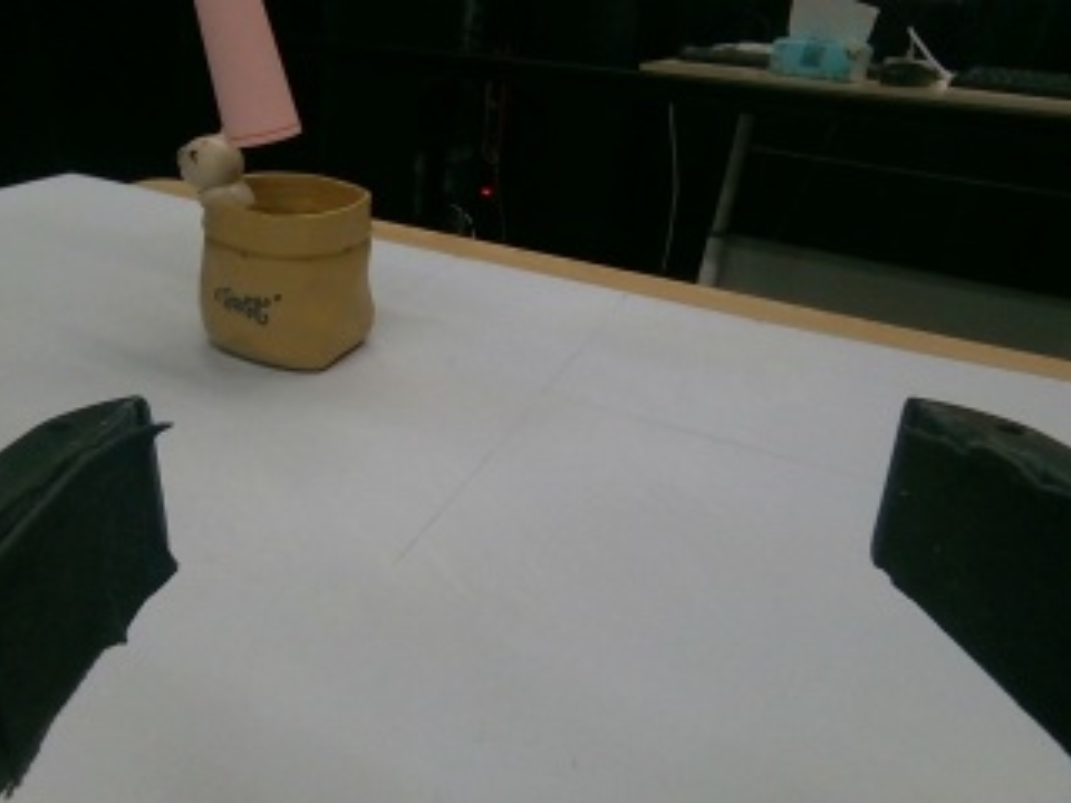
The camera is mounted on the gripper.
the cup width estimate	0.075 metres
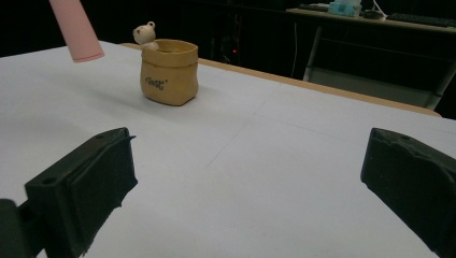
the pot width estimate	0.075 metres
